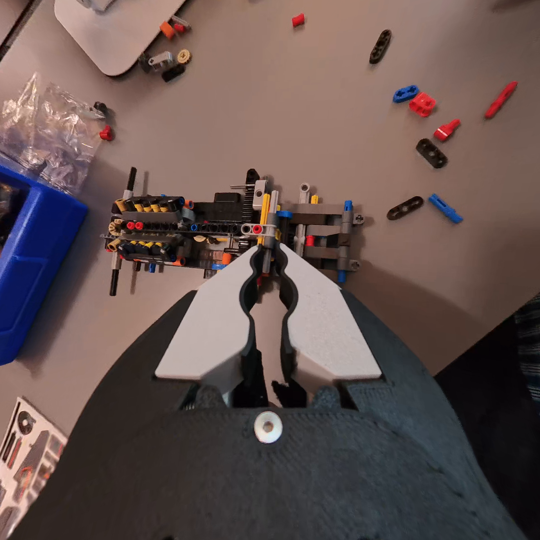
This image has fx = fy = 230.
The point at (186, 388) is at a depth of 6.0 centimeters.
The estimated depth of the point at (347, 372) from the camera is 6.4 centimeters.
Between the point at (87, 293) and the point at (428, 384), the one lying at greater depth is the point at (87, 293).
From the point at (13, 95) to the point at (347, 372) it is 47.3 centimeters.
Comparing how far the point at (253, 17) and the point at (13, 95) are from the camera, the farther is the point at (13, 95).
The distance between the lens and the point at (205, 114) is 20.8 centimeters.
